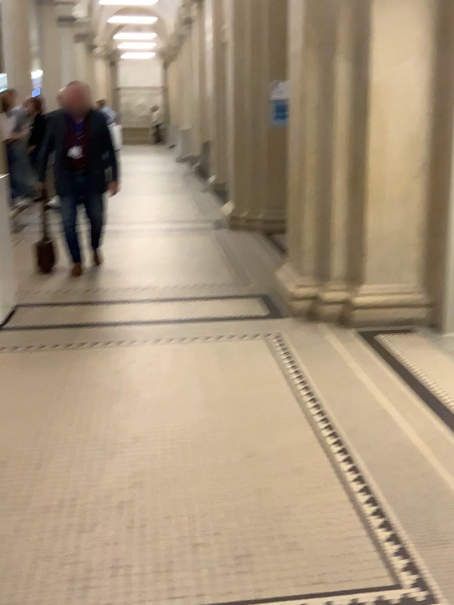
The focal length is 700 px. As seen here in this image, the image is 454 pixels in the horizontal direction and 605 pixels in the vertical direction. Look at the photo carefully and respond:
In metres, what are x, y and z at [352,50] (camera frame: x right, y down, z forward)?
(0.82, -1.66, 4.51)

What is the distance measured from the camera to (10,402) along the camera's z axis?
3.65 metres

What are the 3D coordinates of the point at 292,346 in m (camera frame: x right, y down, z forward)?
(0.41, 0.27, 4.36)

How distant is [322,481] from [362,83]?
2.82 m

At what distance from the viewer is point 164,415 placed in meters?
3.44

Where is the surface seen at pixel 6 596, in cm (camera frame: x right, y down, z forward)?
(-67, 89, 221)

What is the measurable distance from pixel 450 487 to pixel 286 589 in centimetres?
89

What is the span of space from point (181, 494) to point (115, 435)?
0.62m

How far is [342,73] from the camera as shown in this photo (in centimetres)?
455

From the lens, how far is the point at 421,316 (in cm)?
475

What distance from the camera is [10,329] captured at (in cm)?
476

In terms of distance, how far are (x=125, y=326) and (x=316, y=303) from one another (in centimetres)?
133

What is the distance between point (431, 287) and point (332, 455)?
209 centimetres

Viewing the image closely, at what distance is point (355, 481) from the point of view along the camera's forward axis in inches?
111

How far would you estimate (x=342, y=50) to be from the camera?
4.51 m

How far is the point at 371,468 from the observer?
2900 millimetres

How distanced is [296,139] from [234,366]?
1776mm

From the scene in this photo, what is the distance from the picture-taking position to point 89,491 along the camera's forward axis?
278 centimetres
